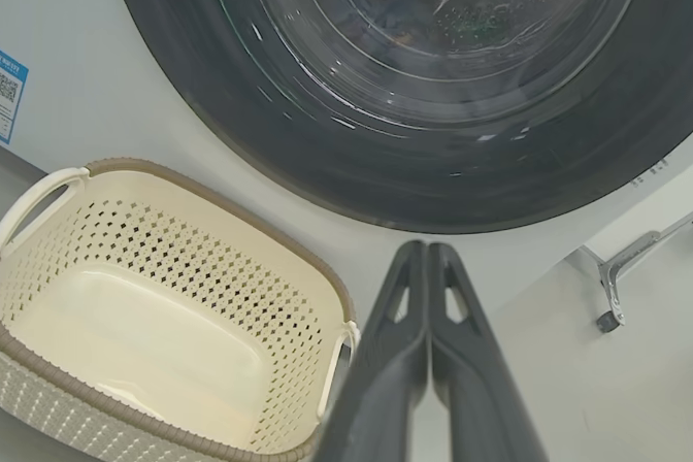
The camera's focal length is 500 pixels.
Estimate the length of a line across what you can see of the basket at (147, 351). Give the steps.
Real span ~ 22.5 cm
Edge pixels: (99, 458), (218, 196)
Span in pixels = sqrt((218 - 99)**2 + (458 - 196)**2) = 288 px
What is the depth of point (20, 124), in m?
0.450
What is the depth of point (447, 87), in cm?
41.9
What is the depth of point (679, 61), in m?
0.349
